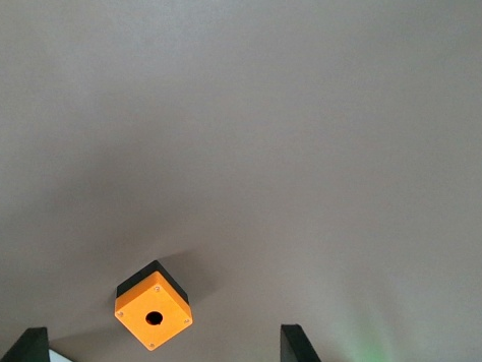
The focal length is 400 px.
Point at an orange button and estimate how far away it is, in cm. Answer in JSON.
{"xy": [151, 309], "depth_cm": 50.7}
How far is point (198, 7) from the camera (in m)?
0.46
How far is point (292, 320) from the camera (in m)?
0.61
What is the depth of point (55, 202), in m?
0.51
